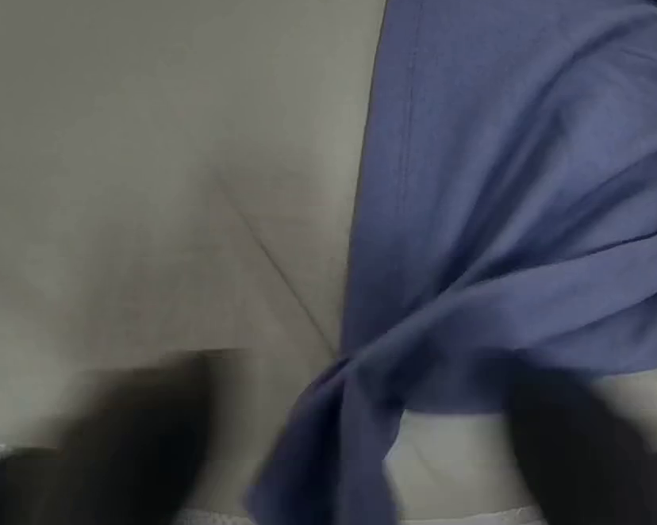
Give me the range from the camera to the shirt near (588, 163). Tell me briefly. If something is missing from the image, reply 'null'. 8.1 inches, roughly.
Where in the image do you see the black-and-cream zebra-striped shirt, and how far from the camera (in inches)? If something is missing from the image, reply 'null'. null
